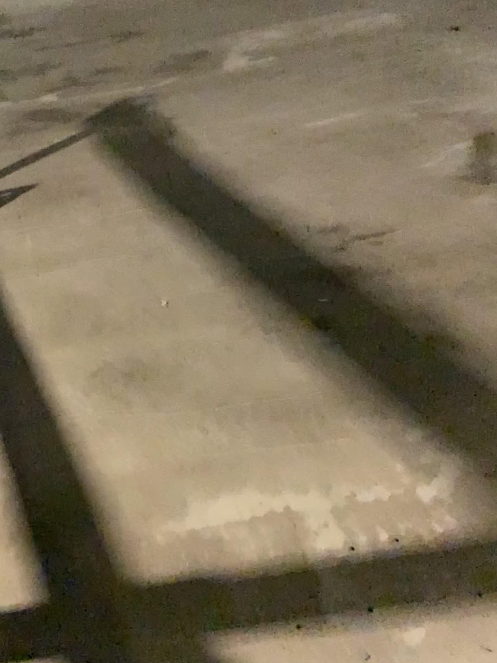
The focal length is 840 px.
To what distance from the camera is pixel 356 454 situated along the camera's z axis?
2976 millimetres

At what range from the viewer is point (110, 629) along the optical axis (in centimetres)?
246

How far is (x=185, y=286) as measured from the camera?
390 cm

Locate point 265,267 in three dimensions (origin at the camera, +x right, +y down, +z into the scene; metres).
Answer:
(0.08, -0.30, 4.00)

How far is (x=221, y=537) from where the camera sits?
8.91 feet

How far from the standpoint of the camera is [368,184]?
4.61m

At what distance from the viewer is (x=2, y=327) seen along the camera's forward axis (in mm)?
3738

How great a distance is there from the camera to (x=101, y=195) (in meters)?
4.72

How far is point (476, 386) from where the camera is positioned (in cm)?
320

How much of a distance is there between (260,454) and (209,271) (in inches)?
49.1

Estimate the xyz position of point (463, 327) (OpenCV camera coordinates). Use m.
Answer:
(0.88, -0.02, 3.50)

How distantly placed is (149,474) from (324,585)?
30.0 inches

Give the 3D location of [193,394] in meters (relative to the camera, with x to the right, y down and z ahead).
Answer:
(-0.21, 0.25, 3.29)

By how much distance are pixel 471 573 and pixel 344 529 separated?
40cm

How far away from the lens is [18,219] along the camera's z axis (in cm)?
455
